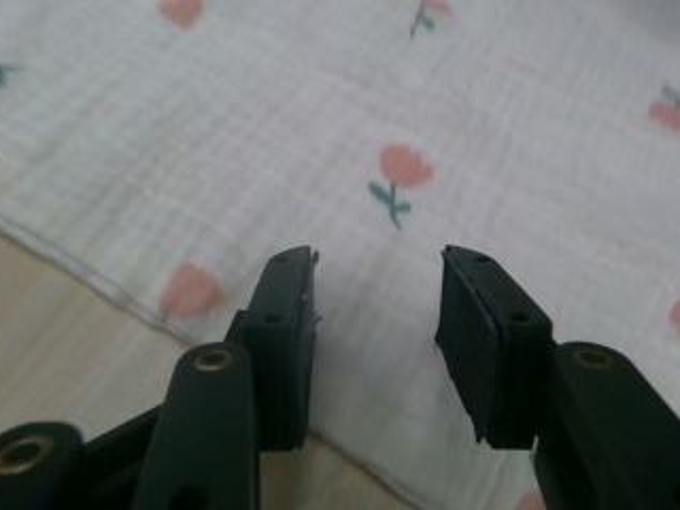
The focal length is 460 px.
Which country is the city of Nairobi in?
Kenya

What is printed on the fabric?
It has pink flowers with green stems and pink heart-like shapes.

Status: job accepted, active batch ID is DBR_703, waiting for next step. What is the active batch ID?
DBR_703

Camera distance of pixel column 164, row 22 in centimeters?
16.9

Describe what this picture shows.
Two dark gripper fingers are held open above a pale printed cloth lying on a light tan surface.

